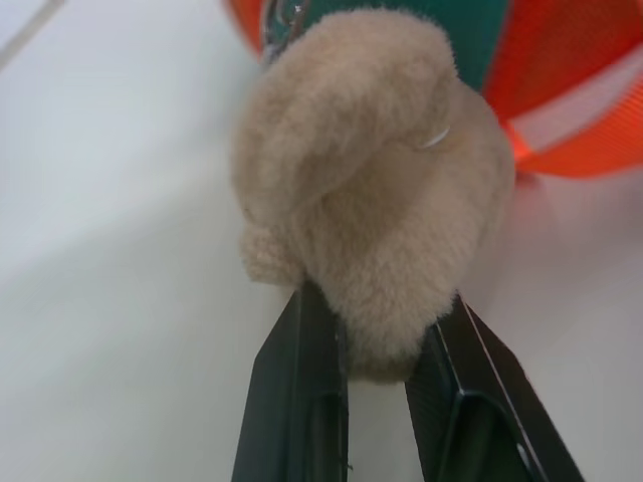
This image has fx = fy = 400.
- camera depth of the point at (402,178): 6.9 centimeters
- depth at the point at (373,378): 7.1 centimeters
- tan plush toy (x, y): (372,191)
